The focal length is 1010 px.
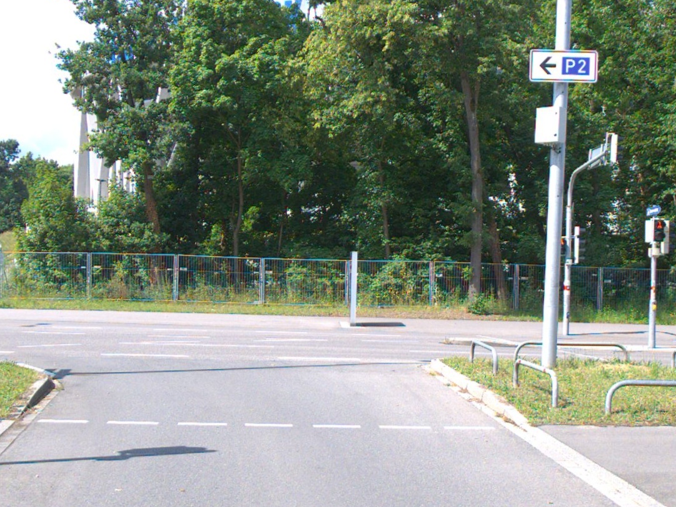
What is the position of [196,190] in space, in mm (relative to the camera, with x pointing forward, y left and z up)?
(46092, 6441, 2746)

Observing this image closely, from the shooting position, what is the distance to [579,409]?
1103 cm

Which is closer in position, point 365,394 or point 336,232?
point 365,394

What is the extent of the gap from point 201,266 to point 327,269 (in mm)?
5625

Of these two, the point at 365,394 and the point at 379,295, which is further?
the point at 379,295

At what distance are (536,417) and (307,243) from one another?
35128mm

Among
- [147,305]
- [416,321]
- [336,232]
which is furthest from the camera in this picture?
[336,232]

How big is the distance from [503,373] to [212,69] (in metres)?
31.3

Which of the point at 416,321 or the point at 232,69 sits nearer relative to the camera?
the point at 416,321

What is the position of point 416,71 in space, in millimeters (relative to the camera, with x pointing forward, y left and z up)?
(44047, -3402, 7530)

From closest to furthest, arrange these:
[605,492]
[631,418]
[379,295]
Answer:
[605,492] < [631,418] < [379,295]

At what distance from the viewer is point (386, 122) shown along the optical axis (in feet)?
123

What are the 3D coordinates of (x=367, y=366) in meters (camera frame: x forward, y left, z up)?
(16.32, -0.47, -1.73)

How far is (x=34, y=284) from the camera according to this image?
42110mm

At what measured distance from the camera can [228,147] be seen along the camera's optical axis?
45577 millimetres

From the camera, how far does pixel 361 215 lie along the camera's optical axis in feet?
143

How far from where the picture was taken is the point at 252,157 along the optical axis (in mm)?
42679

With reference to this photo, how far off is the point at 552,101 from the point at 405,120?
6800 millimetres

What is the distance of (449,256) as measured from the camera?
1679 inches

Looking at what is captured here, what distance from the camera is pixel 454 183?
43153 millimetres

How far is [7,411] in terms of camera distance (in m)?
10.4

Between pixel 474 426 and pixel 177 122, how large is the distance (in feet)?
111

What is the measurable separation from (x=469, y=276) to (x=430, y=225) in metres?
4.13
